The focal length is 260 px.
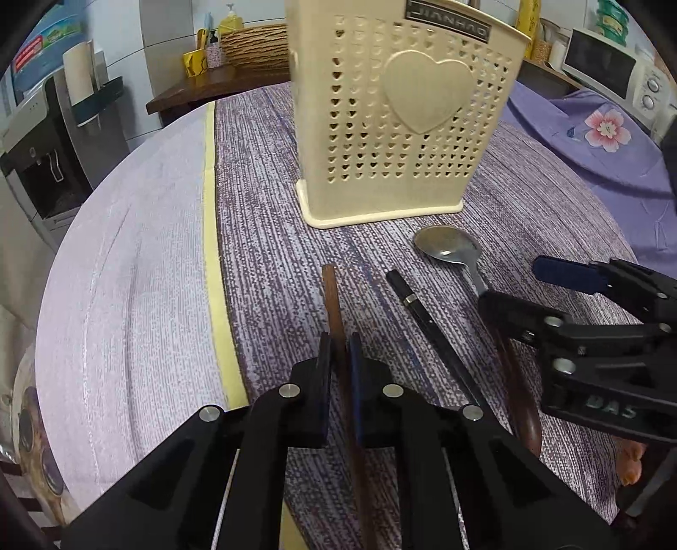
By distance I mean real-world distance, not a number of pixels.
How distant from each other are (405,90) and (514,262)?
0.147 m

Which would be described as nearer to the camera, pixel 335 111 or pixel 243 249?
pixel 335 111

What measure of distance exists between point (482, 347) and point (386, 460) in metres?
0.082

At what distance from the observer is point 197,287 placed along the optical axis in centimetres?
14.5

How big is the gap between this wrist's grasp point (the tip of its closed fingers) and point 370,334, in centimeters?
1.8

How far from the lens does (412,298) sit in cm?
14.2

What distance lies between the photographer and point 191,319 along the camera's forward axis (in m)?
0.133

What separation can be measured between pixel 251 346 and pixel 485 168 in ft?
0.956

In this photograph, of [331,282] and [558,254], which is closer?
[331,282]

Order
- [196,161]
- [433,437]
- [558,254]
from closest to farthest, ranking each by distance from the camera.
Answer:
1. [433,437]
2. [558,254]
3. [196,161]

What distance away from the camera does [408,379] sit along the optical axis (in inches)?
4.75

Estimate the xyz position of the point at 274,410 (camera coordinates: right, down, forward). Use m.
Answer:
(-0.018, 0.040, 0.066)

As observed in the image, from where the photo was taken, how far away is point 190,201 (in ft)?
0.629

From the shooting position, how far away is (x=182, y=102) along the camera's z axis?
0.502 metres

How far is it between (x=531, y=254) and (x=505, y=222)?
39 mm

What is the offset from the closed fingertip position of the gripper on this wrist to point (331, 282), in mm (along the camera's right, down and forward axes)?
(-4, -29, 20)

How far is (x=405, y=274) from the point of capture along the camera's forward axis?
158mm

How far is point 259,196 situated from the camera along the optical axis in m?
0.195

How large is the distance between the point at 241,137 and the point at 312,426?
295 mm

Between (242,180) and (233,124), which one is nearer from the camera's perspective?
(242,180)

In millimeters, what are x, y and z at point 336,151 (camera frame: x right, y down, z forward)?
(-1, -66, 132)

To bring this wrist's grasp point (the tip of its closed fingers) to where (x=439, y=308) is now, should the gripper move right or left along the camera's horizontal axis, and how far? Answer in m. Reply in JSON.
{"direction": "right", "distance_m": 0.060}

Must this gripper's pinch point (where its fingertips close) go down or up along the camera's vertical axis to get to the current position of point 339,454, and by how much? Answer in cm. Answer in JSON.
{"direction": "down", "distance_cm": 4.8}

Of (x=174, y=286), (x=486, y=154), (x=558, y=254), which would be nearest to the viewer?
(x=174, y=286)

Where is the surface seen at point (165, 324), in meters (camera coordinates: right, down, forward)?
(-0.103, 0.031, 0.129)

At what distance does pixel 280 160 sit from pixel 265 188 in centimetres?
4.5

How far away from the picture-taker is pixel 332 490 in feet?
0.286
